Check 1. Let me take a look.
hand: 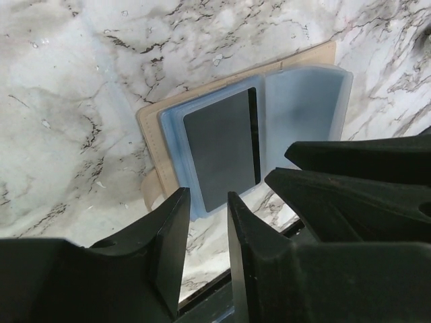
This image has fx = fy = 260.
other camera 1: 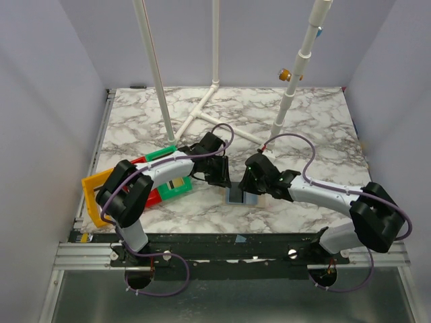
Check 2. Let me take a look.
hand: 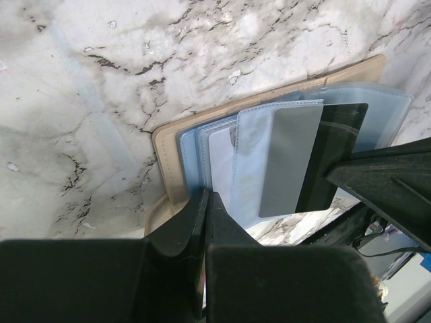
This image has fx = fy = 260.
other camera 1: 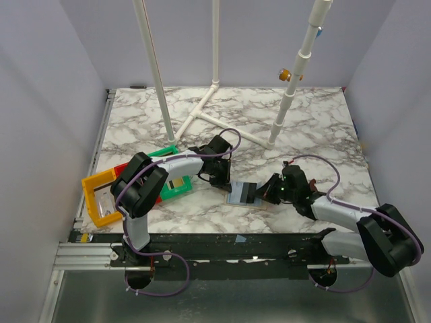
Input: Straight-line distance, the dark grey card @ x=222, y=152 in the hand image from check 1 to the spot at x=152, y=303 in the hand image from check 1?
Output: 124mm
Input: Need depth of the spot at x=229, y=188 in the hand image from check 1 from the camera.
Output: 205mm
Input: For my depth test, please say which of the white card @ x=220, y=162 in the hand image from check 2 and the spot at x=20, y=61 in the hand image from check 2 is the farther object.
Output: The white card @ x=220, y=162 in the hand image from check 2
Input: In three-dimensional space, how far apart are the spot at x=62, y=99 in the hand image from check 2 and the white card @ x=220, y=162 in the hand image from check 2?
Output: 78mm
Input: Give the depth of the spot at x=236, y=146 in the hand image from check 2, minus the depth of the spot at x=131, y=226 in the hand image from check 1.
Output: 49mm
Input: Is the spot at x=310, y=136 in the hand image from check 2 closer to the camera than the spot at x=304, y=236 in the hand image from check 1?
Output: Yes
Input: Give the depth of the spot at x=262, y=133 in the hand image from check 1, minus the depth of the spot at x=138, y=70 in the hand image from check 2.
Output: 98mm
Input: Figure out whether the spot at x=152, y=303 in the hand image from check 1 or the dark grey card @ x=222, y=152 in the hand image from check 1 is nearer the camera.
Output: The spot at x=152, y=303 in the hand image from check 1
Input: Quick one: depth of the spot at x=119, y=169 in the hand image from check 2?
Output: 122mm
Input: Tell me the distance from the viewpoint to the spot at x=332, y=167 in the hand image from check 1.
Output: 162mm
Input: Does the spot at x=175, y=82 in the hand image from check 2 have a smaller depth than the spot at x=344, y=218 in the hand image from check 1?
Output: Yes
